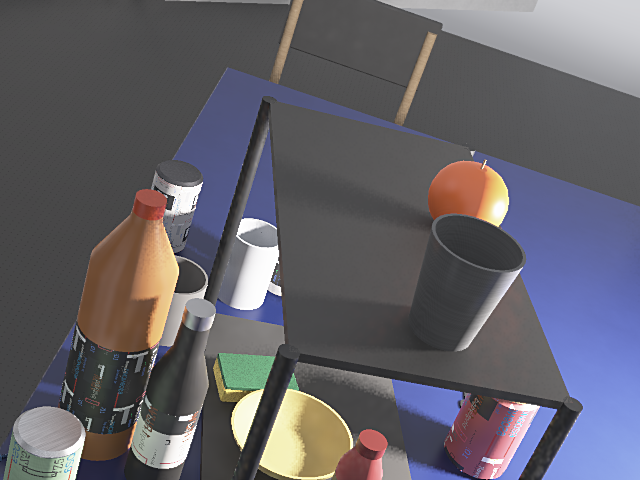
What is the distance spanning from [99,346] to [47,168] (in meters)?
2.325

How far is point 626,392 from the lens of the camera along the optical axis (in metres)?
1.516

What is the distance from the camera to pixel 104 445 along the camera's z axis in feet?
3.596

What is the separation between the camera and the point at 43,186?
123.84 inches

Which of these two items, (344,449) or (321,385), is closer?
(344,449)

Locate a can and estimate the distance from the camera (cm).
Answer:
(180,198), 140.7 cm

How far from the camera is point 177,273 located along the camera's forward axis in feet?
3.361

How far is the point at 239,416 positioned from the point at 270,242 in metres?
0.310

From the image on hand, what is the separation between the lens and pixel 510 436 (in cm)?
122.1

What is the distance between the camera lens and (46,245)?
2904 mm

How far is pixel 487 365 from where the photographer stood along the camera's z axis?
0.886 meters

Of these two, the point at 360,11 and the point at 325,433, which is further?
the point at 360,11

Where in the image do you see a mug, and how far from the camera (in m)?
(250, 265), 1.367 m

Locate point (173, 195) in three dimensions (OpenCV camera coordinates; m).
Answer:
(-0.200, -0.061, 1.403)

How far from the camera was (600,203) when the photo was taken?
6.715 ft

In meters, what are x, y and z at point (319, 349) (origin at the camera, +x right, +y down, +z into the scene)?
(0.000, 0.089, 0.835)

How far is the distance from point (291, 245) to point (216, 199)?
691 millimetres

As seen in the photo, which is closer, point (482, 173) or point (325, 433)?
point (482, 173)

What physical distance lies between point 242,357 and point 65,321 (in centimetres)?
150.5
